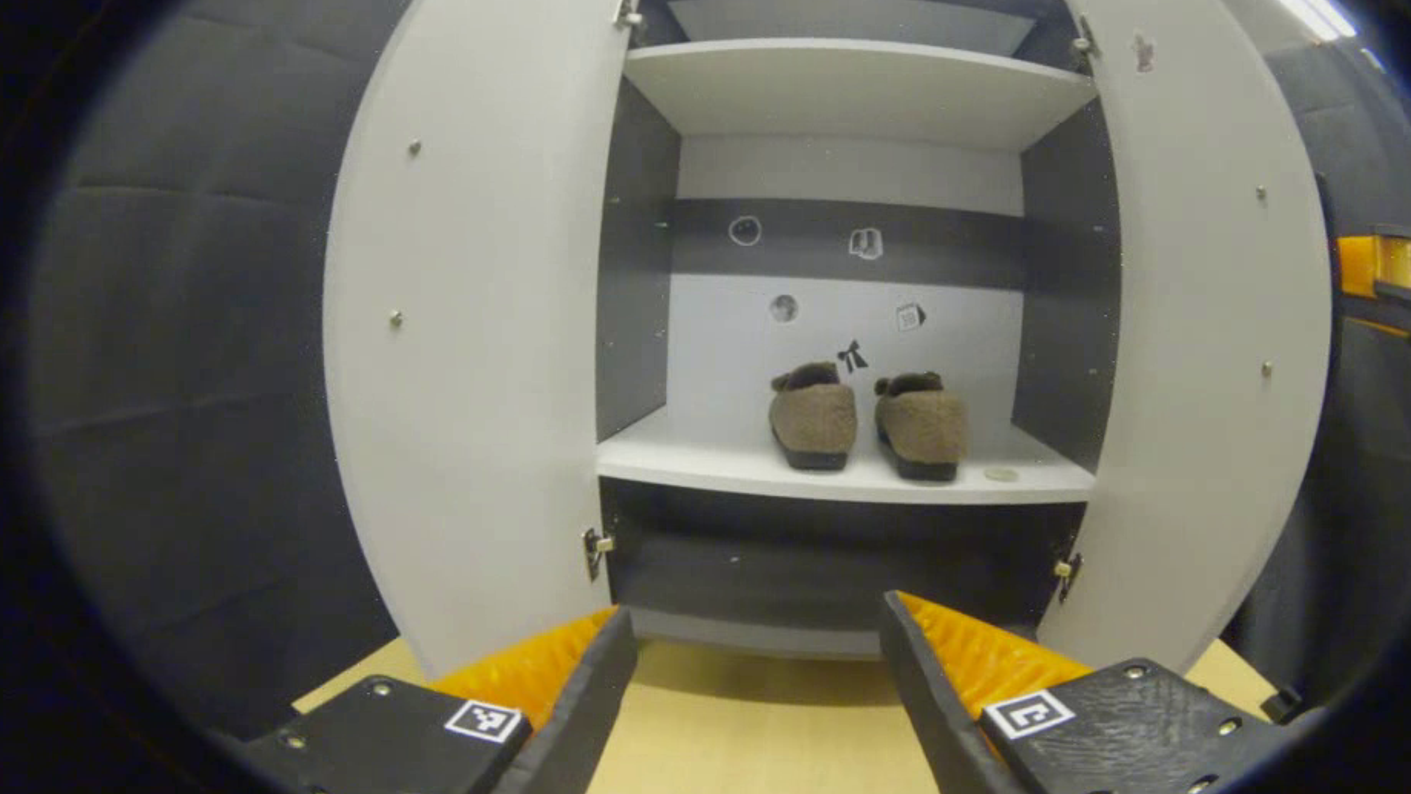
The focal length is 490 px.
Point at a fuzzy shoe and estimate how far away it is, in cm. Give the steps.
Pixel: (811, 415)
Endpoints: (769, 416), (855, 416)
Span in the image = 855 - 769 = 86 px
Physical span ~ 8.0 cm
Distance = focal length * physical span / span in the image = 490 * 8.0 / 86 = 45.6 cm
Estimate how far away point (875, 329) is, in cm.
64.5
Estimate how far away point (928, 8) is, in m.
0.452
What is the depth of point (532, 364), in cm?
34.1
